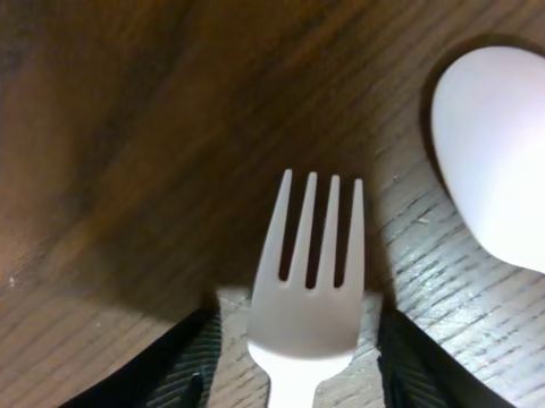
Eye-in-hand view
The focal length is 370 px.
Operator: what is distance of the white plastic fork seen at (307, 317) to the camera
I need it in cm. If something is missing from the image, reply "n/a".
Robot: 8.0 cm.
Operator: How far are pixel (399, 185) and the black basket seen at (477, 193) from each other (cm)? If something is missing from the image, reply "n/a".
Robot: n/a
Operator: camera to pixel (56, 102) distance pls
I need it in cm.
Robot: 7.9 cm.
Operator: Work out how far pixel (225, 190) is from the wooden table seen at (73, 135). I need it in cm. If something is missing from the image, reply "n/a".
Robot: 3.4 cm.
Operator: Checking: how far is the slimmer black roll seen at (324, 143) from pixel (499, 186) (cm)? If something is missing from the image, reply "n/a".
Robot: n/a
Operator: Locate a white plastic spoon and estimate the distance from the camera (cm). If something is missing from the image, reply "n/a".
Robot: (534, 147), 6.8 cm
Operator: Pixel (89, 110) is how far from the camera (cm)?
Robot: 7.9 cm.
